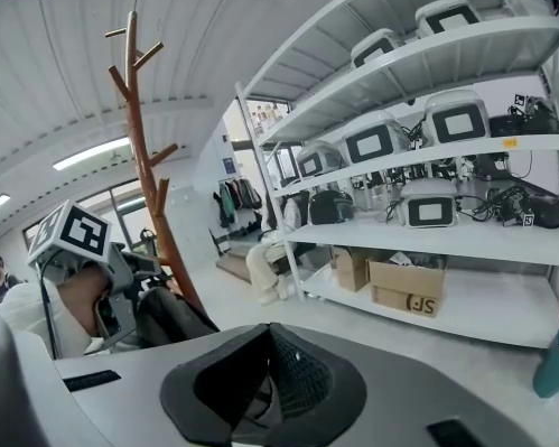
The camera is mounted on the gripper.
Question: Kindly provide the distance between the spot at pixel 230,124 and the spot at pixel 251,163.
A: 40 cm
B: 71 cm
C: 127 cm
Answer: C

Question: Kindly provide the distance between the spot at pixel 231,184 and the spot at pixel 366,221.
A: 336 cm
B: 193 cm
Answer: A

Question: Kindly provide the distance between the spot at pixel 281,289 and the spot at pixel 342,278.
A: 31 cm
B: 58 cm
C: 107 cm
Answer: B

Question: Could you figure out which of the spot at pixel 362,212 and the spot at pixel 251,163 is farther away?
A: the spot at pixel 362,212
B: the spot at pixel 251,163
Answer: B

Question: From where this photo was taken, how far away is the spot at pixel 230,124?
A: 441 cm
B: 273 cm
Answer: A

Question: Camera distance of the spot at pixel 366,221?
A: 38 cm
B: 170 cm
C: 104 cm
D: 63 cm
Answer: C

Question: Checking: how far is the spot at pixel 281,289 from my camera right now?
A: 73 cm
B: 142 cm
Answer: B

